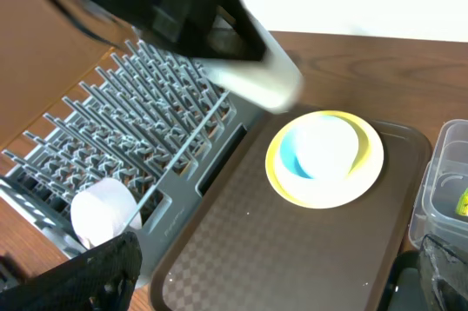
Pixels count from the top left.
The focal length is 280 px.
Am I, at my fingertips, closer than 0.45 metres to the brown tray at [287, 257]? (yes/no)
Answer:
Yes
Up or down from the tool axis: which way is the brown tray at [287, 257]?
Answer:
Down
